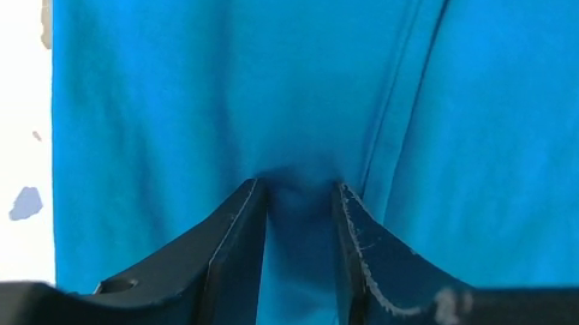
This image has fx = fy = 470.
Operator: After a 4.3 centimeters push forward along its pointing axis, is the end effector still shy of the teal cloth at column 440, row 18?
(1) No
(2) Yes
Robot: (1) No
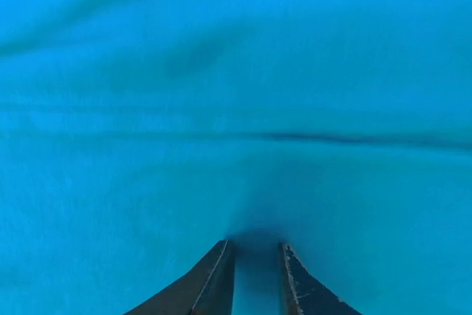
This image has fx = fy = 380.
Operator: After a 5 centimeters push forward along its pointing axis, is the end effector still shy of the teal cloth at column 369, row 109?
(1) No
(2) Yes
Robot: (1) No
